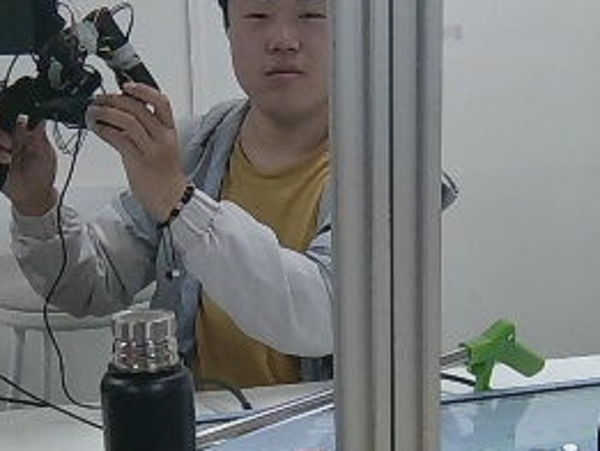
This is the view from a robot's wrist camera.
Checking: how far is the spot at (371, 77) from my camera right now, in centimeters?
62.3cm
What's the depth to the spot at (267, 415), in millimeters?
1068mm
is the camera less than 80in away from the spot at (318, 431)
Yes
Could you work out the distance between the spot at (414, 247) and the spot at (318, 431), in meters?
0.497m
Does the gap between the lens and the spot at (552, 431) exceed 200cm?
No
